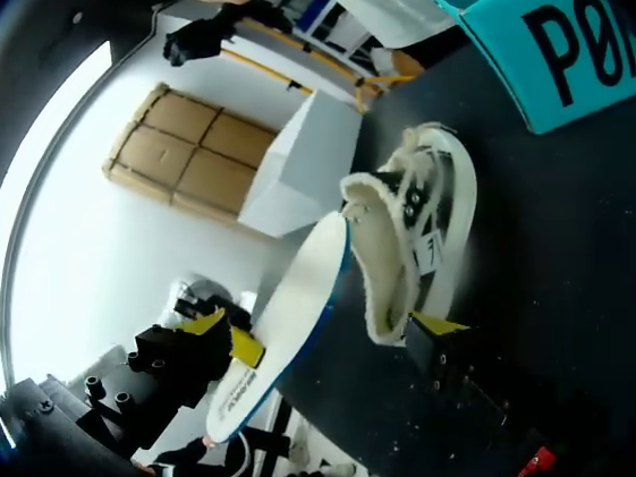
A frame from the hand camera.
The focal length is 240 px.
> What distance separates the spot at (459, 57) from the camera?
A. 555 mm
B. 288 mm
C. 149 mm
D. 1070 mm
B
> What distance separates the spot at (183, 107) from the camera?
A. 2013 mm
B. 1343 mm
B
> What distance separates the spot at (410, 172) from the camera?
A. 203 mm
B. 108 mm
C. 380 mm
A
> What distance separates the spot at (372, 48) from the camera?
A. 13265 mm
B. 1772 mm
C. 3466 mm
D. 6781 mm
B
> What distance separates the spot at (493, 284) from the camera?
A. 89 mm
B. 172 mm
B
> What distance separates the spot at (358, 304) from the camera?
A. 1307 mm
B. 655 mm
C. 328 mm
C
